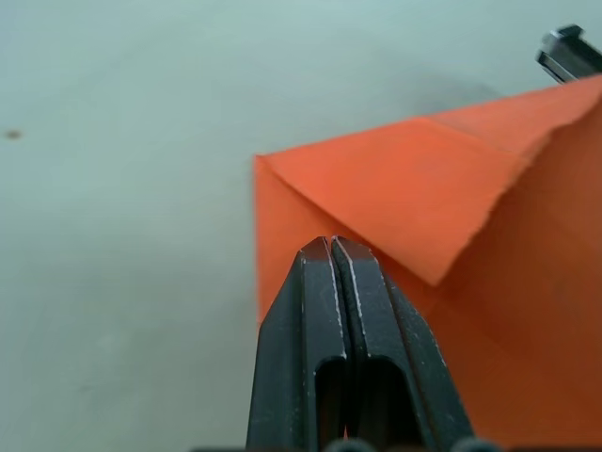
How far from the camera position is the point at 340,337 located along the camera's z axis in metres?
0.061

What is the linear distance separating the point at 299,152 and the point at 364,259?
6.1cm

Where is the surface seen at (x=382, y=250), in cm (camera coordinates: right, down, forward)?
(2.2, 0.7, 9.9)

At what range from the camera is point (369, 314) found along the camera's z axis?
0.210 feet

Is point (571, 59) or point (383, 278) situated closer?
point (383, 278)

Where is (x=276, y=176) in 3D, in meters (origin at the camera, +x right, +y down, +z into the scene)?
(-0.008, -0.016, 0.119)

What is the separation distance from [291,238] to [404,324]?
0.047 meters

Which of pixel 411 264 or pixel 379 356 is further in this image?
pixel 411 264

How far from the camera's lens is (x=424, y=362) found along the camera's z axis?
2.35 inches

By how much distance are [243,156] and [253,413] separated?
8.8cm

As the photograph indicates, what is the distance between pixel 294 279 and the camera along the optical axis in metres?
0.073

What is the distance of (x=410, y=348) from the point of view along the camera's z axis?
61mm

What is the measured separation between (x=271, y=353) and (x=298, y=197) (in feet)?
0.191

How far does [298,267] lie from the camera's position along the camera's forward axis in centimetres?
7.4

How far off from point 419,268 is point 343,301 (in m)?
0.035

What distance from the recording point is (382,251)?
0.099m

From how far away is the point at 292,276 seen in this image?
0.244ft

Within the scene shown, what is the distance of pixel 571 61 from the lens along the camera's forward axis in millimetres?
125

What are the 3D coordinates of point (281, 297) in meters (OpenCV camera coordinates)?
(-0.004, 0.014, 0.071)
